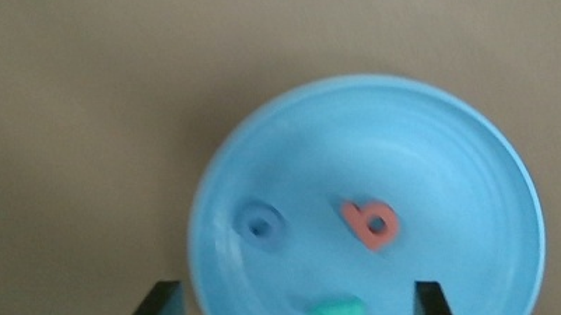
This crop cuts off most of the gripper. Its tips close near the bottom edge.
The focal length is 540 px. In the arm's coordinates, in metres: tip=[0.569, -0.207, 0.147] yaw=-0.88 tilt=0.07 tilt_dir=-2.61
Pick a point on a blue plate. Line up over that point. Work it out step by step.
Blue plate: pixel (304, 275)
Where the gripper would land: (317, 163)
Offset right in the image: about -0.008 m
Offset up in the image: about -0.068 m
Image right, in the arm's axes = (cos(yaw), sin(yaw)) = (cos(-0.88), sin(-0.88)) = (0.637, -0.771)
Image up, in the arm's axes = (-sin(yaw), cos(yaw)) = (0.771, 0.637)
Move = offset right * image right + offset up * image up = -0.008 * (0.637, -0.771) + (-0.068) * (0.771, 0.637) = (-0.058, -0.037) m
New position = tip + move = (0.569, -0.207) + (-0.058, -0.037) = (0.511, -0.244) m
Length of the move = sqrt((-0.058)^2 + (-0.037)^2) = 0.069 m
Already lined up (within 0.02 m)? 0.069 >= 0.02, so no
